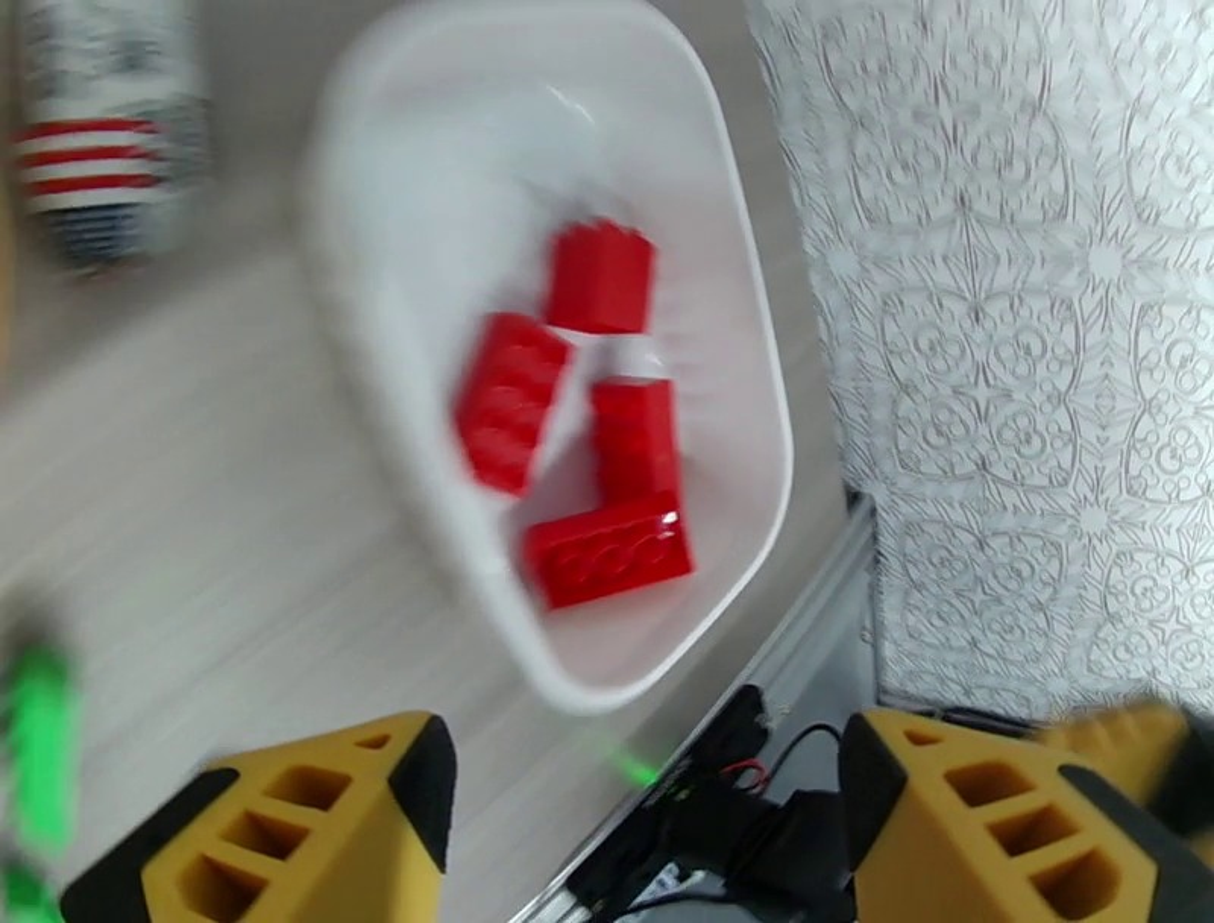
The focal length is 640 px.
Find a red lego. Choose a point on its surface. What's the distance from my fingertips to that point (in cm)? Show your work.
Where the fingertips would meet: pixel (640, 765), depth ≈ 9.0 cm
Red lego: pixel (600, 293), depth ≈ 23.7 cm
Ahead = object depth − fingertip depth = 23.7 − 9.0 = 14.7 cm
Right of the fingertips ≈ -1.2 cm
Down from the fingertips ≈ -10.9 cm
Straight-line distance = √(ahead² + right² + down²) = √(14.7² + (-1.2)² + (-10.9)²) = 18.3 cm
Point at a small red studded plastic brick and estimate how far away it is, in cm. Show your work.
Location: (507, 395)
Opposite edges: (480, 482), (533, 318)
Apparent size = √((533 − 480)² + (482 − 318)²) = 172 px
Actual size ≈ 6.3 cm
Distance = focal length × actual size / apparent size = 640 × 6.3 / 172 = 23.4 cm
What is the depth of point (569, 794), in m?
0.307
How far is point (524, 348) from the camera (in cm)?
23.0
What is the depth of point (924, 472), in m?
0.492
